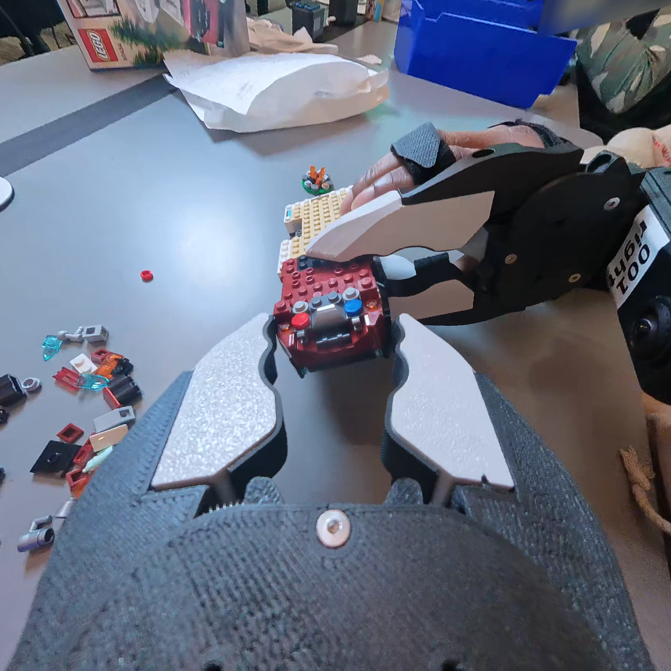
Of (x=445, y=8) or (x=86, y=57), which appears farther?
(x=445, y=8)

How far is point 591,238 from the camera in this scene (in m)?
0.14

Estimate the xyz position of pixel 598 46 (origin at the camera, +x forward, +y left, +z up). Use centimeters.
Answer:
(60.5, -56.6, 62.1)

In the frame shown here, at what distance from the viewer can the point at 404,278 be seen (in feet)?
0.62

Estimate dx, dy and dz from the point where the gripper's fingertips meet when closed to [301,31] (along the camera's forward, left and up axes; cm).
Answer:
(35.2, 6.0, 52.7)

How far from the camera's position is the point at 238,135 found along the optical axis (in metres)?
0.33

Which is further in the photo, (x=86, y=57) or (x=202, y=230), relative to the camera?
(x=86, y=57)

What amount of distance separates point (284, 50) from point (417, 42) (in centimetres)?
22.6

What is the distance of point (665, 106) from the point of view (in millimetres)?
590

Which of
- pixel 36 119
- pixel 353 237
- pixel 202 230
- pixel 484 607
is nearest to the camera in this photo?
pixel 484 607

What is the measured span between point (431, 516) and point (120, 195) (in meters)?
0.34

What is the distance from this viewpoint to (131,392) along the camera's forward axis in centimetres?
16.6

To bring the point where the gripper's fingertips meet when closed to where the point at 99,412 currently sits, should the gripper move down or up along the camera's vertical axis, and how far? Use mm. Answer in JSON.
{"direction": "down", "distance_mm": 54}

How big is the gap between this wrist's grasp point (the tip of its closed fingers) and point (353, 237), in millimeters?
41

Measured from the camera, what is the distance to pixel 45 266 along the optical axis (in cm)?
21.1

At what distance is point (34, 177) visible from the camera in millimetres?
257

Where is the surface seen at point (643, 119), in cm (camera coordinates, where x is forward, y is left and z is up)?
(62.4, -68.3, 47.9)

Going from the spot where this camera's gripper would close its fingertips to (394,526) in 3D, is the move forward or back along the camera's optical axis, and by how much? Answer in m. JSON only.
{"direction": "back", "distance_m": 0.094}

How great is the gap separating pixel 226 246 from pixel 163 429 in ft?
0.67

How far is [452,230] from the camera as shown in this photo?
13.7cm

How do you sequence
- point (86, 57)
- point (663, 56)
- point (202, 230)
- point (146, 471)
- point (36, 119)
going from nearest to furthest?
point (146, 471)
point (202, 230)
point (36, 119)
point (86, 57)
point (663, 56)

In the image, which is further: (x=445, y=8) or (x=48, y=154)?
(x=445, y=8)

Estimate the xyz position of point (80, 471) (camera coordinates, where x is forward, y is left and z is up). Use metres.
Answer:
(0.147, 0.133, -0.071)

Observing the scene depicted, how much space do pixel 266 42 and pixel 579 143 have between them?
535 millimetres

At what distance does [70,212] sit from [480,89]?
66.0 centimetres

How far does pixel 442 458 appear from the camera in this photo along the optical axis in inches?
2.59

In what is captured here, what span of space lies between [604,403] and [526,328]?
0.239 feet
